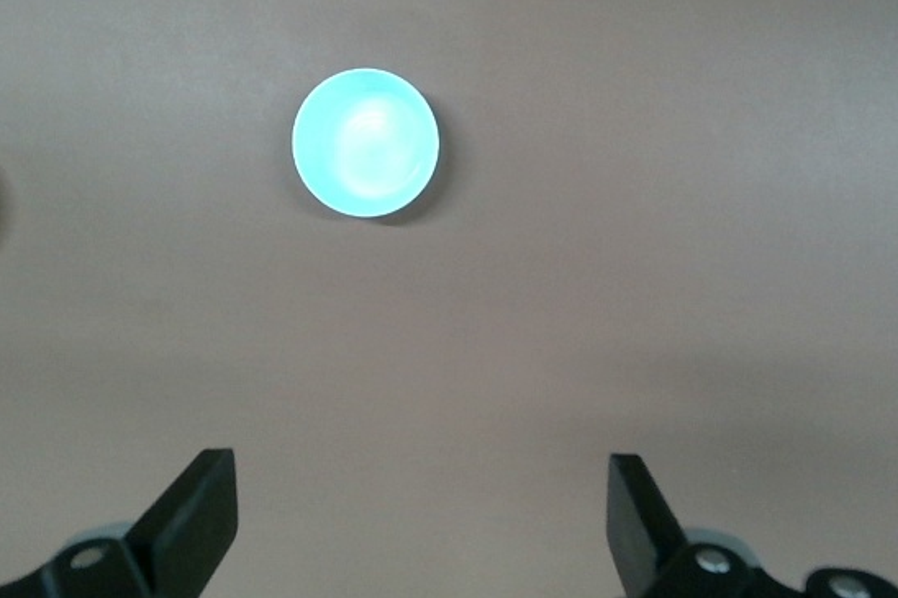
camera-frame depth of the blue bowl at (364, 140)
56 cm
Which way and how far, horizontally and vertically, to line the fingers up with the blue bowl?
Left 8 cm; up 10 cm
